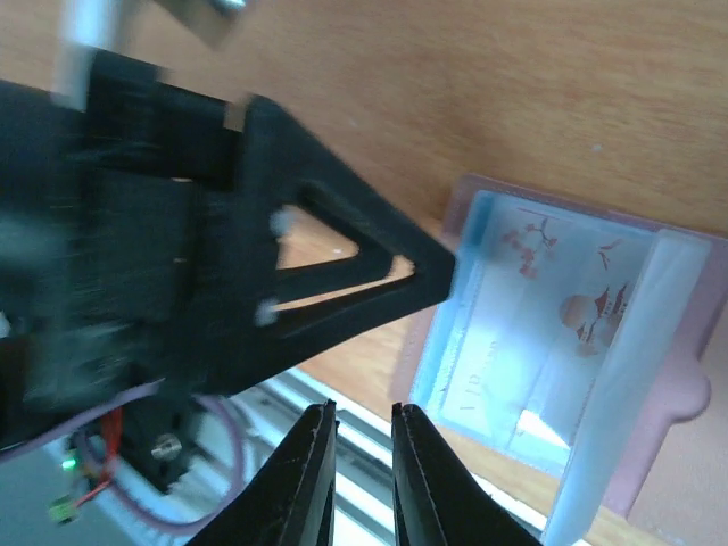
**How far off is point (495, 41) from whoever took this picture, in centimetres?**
About 18.0 cm

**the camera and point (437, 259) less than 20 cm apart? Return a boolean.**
True

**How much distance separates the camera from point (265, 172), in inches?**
About 3.7 in

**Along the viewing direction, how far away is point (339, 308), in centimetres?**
About 12.0 cm

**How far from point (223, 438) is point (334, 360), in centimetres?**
About 9.2 cm

